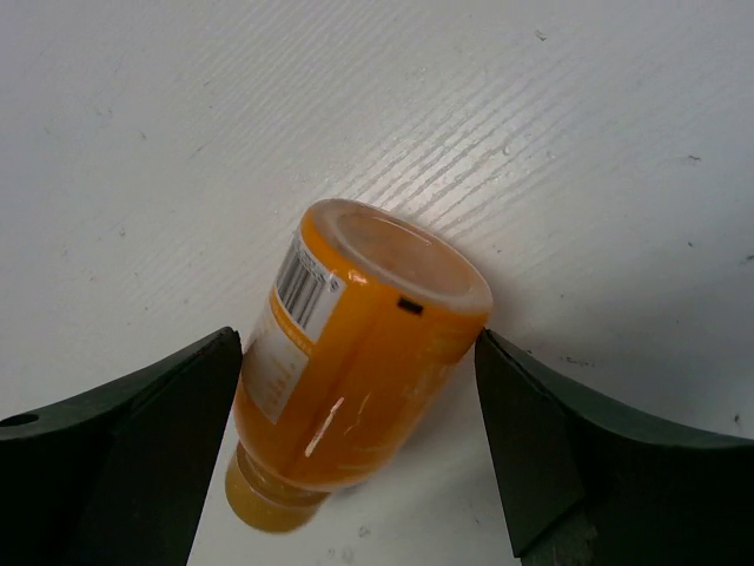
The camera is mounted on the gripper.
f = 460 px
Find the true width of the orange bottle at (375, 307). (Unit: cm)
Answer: approx. 5.3 cm
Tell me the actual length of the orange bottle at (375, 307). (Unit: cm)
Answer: approx. 12.2 cm
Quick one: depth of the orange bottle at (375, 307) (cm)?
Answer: approx. 11.0 cm
